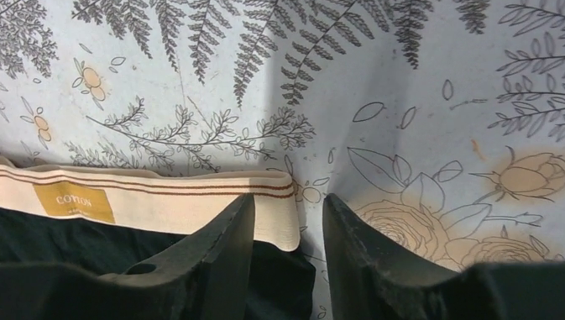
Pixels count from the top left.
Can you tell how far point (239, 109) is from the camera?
14.5 centimeters
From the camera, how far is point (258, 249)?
17.6 centimeters
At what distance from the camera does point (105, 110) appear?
17.7 centimeters
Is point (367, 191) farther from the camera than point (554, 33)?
yes
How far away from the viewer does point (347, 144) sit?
13.4 centimeters
